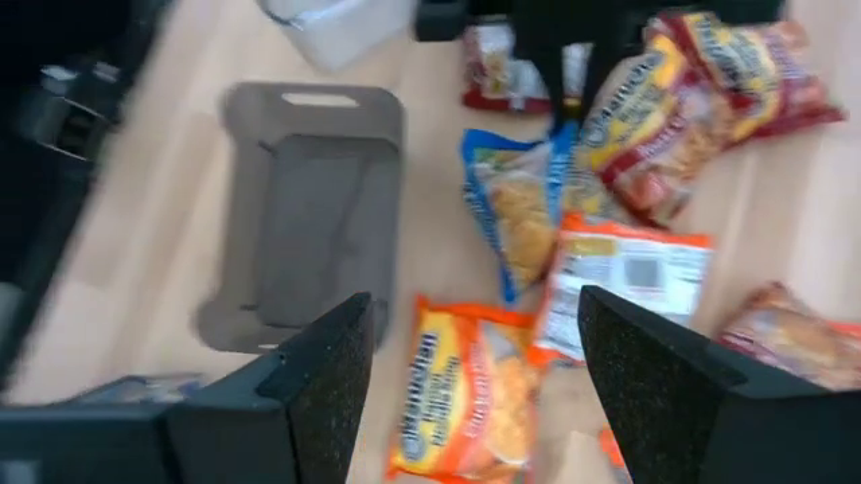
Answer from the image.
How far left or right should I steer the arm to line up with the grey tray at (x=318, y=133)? Maybe 11.1 cm to the left.
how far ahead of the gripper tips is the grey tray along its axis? Still 31.3 cm.
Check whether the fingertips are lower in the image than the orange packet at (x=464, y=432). No.
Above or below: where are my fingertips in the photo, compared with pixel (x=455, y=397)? The fingertips appear above pixel (x=455, y=397) in the photo.
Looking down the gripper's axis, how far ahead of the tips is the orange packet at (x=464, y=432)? Estimated 16.6 cm.
